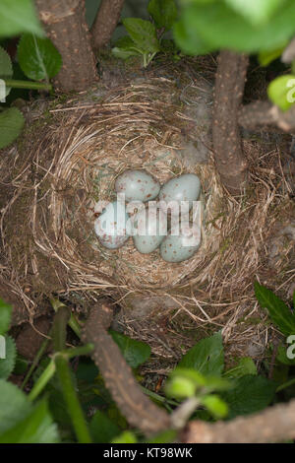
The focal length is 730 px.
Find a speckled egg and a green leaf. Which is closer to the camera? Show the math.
Speckled egg: at (112, 226), depth ≈ 48.3 cm
Green leaf: at (249, 395), depth ≈ 40.3 cm
Compare the depths: 40.3 < 48.3
Closer to the camera: green leaf
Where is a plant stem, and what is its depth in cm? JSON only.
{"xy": [72, 399], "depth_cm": 35.3}
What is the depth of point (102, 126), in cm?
48.3
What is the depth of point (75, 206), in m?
0.497
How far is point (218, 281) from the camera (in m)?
0.479
